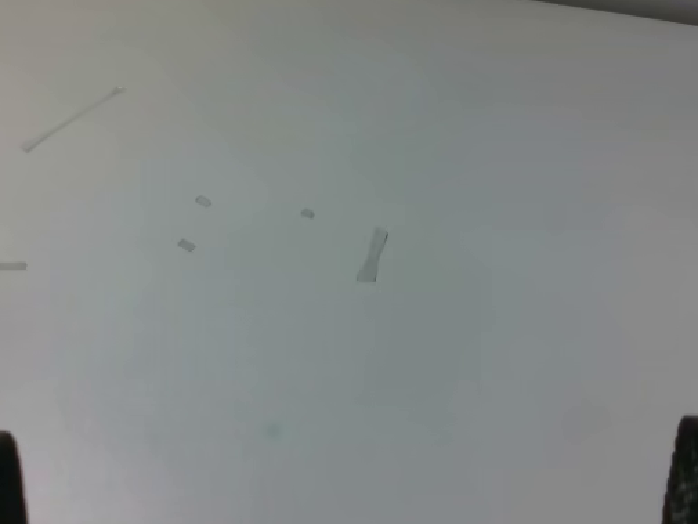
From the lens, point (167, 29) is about 62.2 centimeters away.
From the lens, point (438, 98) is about 56.6 centimeters away.
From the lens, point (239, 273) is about 46.6 centimeters away.
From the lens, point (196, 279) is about 46.4 centimeters away.
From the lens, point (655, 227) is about 48.7 centimeters away.
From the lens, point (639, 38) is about 60.7 centimeters away.
